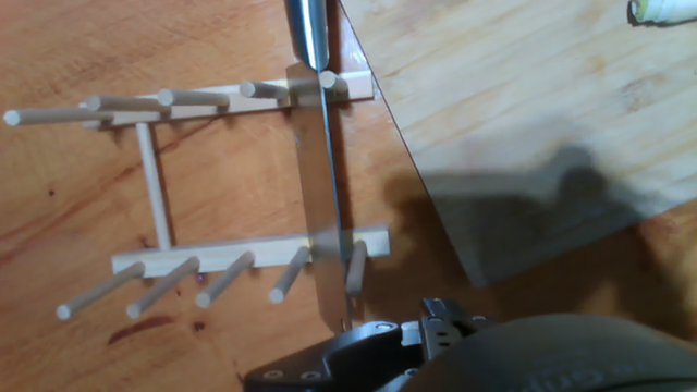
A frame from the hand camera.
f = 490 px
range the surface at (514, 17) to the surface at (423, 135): 9.7cm
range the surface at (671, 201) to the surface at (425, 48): 20.3cm
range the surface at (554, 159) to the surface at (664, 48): 10.0cm
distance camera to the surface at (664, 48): 32.8cm
